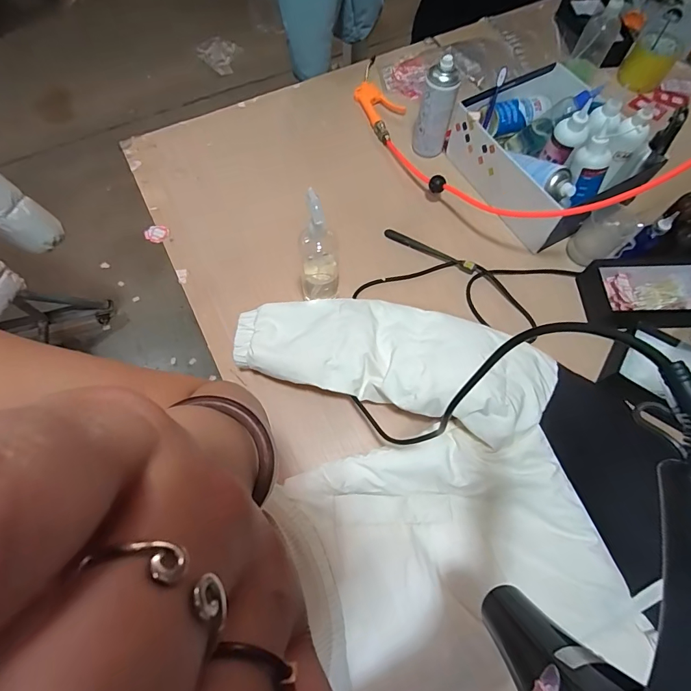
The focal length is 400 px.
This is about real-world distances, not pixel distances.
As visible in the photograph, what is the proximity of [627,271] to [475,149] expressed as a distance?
36.3cm

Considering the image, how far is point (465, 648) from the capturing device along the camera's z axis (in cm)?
51.3

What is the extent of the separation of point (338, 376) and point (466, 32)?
39.74 inches

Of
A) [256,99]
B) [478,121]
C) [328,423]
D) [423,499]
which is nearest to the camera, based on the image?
[423,499]

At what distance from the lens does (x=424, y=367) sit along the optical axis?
23.70 inches

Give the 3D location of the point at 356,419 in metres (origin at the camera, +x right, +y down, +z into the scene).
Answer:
(0.019, 0.122, 0.660)

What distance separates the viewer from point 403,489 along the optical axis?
1.960 ft

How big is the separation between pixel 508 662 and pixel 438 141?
865 millimetres

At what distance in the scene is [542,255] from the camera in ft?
2.55

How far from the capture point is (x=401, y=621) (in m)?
0.48

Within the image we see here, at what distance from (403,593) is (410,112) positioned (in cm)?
94.4

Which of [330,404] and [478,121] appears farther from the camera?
[478,121]

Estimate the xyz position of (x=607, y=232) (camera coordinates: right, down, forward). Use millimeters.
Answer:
(488, -211, 750)

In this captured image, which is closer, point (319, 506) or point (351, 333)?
point (319, 506)

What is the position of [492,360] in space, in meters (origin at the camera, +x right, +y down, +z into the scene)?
(0.120, 0.012, 0.328)

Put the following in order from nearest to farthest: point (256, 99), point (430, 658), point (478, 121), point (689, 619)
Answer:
point (689, 619), point (430, 658), point (478, 121), point (256, 99)

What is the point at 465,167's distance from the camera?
82.6cm

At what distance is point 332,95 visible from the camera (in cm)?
92.2

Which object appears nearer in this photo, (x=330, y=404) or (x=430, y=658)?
(x=430, y=658)

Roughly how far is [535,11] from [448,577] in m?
1.37

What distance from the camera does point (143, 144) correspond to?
884 millimetres

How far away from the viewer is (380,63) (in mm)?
1001

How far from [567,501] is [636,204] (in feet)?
1.97
